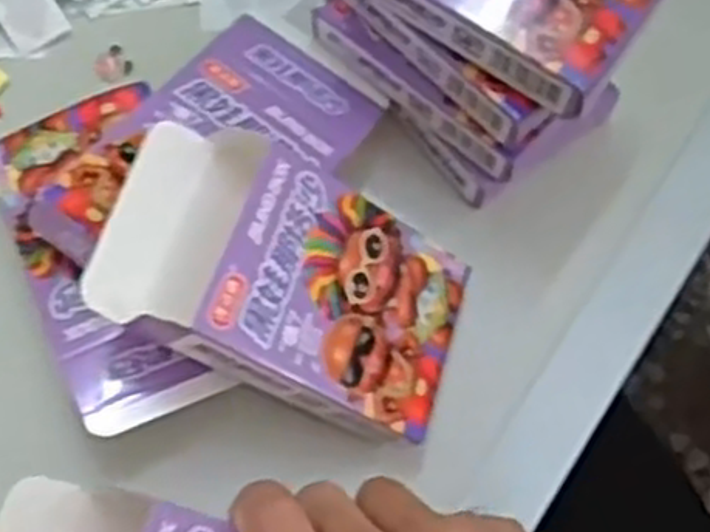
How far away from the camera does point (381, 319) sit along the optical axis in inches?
14.04

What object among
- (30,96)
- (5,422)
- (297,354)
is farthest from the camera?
(30,96)

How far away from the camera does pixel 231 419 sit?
1.235 ft

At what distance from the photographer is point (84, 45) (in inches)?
16.88

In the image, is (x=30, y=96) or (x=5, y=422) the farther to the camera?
(x=30, y=96)

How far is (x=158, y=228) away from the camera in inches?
13.42

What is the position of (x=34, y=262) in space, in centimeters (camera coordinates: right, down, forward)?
(-11.0, -0.1, 37.3)

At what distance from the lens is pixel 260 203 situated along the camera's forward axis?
1.108 ft

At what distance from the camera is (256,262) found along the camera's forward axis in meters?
0.34

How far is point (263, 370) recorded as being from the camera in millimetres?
338

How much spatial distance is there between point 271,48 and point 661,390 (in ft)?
2.49

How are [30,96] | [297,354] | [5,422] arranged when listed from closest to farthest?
1. [297,354]
2. [5,422]
3. [30,96]

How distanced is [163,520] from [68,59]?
21.0cm

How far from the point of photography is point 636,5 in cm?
33.3

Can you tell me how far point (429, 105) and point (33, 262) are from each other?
148 mm

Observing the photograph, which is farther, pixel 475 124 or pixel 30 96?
pixel 30 96

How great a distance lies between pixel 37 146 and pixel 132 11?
0.08 meters

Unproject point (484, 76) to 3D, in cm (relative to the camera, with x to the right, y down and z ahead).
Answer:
(4.2, -6.1, 35.3)

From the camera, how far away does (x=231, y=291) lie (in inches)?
13.00

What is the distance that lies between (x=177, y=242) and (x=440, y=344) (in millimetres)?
95

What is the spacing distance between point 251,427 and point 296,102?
0.378 ft

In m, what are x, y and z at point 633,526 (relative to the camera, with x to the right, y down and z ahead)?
(0.124, 0.116, 0.507)
